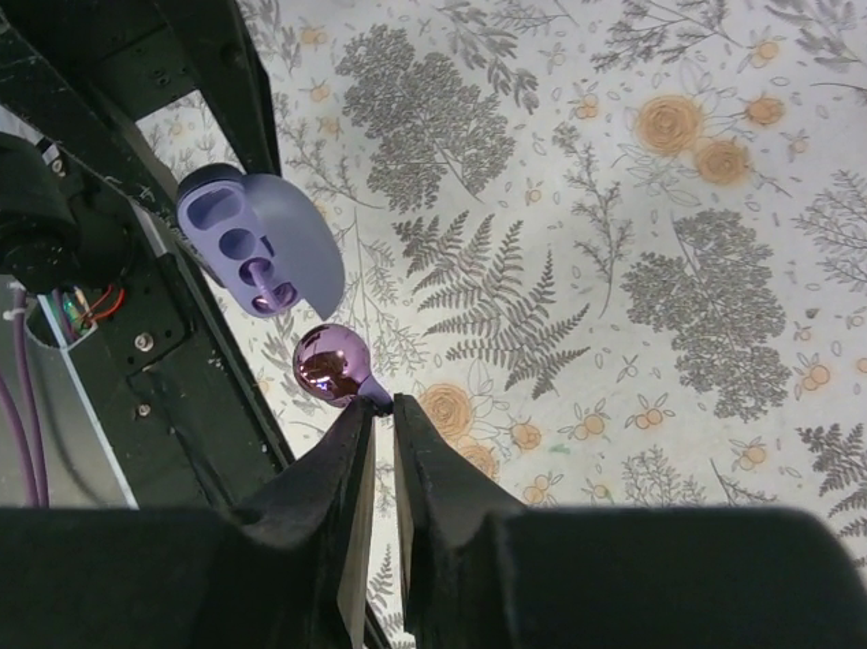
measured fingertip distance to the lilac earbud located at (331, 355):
0.8 in
